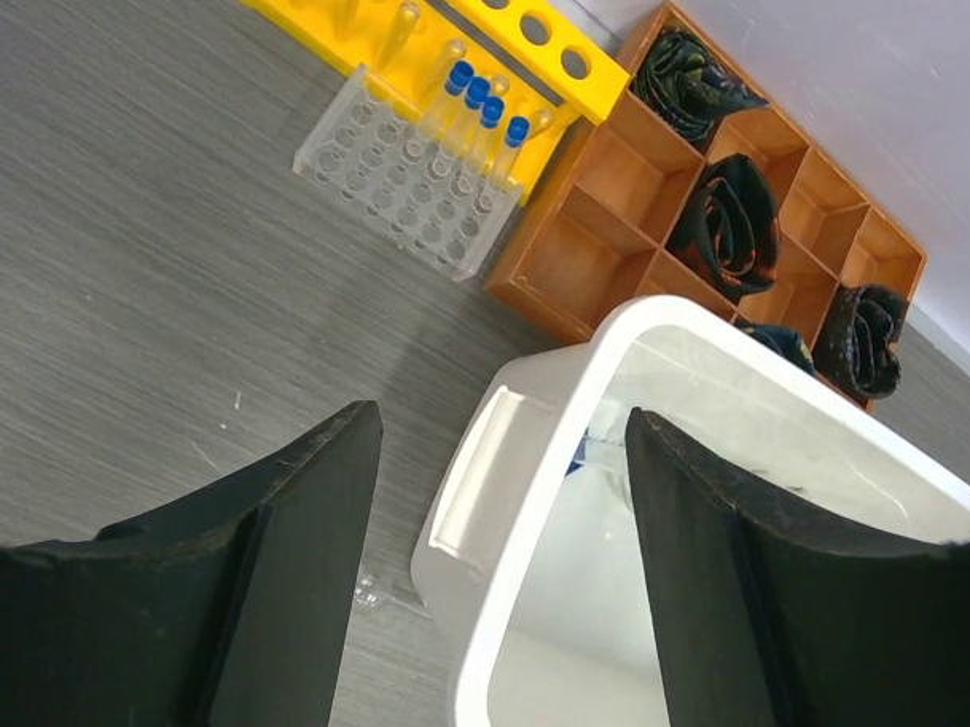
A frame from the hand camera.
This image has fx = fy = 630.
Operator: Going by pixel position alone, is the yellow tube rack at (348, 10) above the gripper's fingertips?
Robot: Yes.
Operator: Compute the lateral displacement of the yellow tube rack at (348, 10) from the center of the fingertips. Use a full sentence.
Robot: Compared with the fingertips, the yellow tube rack sits off to the side by 98 mm left.
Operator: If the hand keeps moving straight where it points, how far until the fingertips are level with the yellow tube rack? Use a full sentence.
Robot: The forward offset of the yellow tube rack from the gripper's fingertips along the gripper's pointing direction is 317 mm.
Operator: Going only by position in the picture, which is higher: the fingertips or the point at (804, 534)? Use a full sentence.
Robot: In the picture, the fingertips appear higher than the point at (804, 534).
